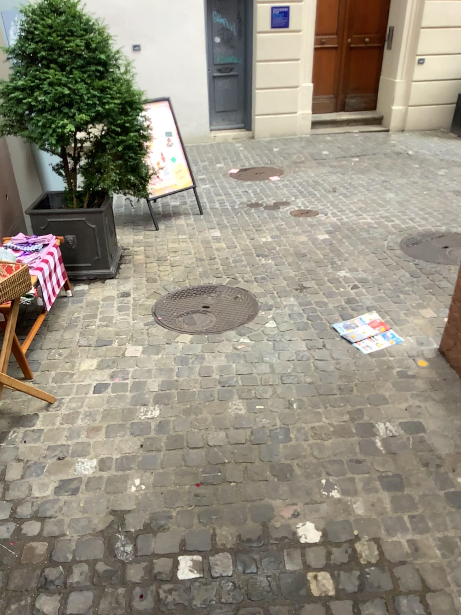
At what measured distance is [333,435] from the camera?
2340 millimetres

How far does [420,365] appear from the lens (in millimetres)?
2758

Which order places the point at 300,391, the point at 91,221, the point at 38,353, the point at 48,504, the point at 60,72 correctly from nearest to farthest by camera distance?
the point at 48,504 < the point at 300,391 < the point at 38,353 < the point at 60,72 < the point at 91,221

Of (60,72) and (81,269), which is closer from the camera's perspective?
(60,72)

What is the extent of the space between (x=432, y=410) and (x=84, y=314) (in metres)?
2.19

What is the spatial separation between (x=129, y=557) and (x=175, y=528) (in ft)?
0.63

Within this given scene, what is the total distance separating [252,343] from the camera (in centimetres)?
301

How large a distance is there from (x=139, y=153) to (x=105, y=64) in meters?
0.62

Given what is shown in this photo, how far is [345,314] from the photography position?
3268 millimetres

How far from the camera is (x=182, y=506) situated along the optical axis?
202 centimetres

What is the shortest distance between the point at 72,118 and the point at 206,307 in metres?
1.51

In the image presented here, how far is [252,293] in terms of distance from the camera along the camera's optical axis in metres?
3.60

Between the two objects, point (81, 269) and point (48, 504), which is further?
point (81, 269)

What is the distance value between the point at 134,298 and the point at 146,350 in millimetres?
709

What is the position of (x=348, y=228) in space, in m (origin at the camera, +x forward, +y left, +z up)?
(4.68, -1.09, 0.67)

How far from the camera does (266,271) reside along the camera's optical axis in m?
3.91

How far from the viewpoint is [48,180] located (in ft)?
15.0

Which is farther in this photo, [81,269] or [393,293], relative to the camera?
[81,269]

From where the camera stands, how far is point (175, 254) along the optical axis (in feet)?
14.0

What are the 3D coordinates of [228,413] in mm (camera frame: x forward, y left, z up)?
(2486, 7, -549)

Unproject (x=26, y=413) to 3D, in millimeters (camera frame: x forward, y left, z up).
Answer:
(2508, 1002, -554)

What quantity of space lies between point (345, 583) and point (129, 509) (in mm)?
850

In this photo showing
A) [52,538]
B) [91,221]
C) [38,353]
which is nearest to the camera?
[52,538]
